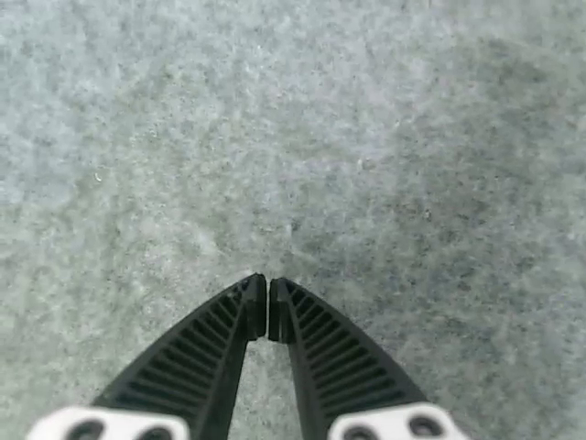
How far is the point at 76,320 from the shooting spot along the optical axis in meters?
0.135

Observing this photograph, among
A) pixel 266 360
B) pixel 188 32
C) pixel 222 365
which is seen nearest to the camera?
pixel 222 365

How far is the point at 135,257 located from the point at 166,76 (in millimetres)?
64

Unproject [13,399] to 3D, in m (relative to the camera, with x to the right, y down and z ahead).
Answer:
(-0.093, 0.057, 0.131)

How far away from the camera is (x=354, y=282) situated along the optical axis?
13.4 centimetres

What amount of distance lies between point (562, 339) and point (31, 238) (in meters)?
0.175

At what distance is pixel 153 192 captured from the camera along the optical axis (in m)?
0.140

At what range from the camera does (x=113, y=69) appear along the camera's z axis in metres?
0.148

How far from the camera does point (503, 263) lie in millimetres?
133

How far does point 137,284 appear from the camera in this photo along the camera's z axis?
0.445ft

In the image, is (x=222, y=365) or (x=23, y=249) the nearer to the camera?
(x=222, y=365)

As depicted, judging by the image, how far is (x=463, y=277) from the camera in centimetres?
13.3

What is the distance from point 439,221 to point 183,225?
0.279 feet

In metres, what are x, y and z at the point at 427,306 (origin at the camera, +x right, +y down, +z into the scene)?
(0.040, 0.027, 0.132)

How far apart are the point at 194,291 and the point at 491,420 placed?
101 millimetres

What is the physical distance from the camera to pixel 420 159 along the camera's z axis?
139 mm

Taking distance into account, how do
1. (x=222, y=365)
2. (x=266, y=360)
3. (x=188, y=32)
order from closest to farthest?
(x=222, y=365), (x=266, y=360), (x=188, y=32)

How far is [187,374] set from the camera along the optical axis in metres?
0.092

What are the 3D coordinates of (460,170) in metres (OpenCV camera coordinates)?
(0.053, -0.017, 0.138)

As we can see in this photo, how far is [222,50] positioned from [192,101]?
0.84 inches

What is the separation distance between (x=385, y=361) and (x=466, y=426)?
5.2cm

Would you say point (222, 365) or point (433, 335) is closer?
point (222, 365)
